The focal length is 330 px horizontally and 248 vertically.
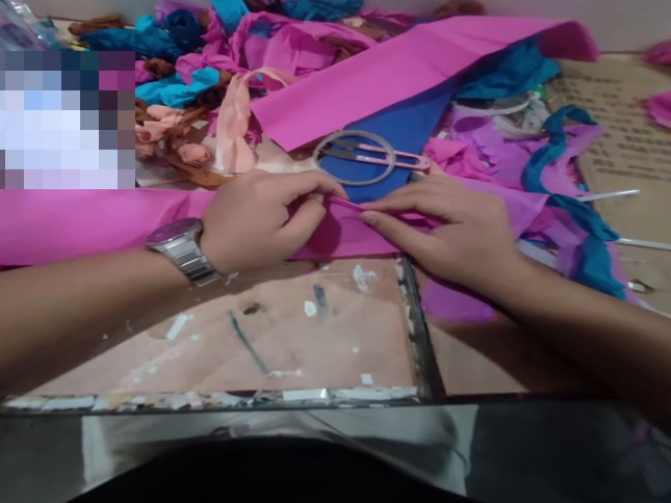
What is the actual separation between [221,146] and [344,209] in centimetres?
15.8

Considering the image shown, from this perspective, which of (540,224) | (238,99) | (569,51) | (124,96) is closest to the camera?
(124,96)

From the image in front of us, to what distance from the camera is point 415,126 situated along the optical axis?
0.363m

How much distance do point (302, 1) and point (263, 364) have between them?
0.498 meters

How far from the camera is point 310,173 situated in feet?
0.780

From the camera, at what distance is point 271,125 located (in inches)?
12.56

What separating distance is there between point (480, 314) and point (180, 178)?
1.080 ft

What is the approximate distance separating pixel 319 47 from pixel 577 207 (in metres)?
0.341

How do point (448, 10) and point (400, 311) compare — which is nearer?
point (400, 311)

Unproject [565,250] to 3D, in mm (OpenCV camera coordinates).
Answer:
(206, -4, 338)

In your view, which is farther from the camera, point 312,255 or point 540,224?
point 540,224

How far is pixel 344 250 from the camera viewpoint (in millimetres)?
302

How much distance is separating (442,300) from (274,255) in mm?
170

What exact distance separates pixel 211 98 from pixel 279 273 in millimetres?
274

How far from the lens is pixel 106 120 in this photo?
228 millimetres

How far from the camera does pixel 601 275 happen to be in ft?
1.043

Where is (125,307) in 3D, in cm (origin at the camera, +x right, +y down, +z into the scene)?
(-14.3, 5.1, 21.0)

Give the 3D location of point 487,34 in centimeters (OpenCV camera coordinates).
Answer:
(16.3, -31.0, 34.7)

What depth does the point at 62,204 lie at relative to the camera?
21.4cm

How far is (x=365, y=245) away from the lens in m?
0.298

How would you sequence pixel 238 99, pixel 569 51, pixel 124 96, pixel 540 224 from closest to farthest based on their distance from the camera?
pixel 124 96
pixel 238 99
pixel 540 224
pixel 569 51

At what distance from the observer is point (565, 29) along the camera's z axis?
0.381m
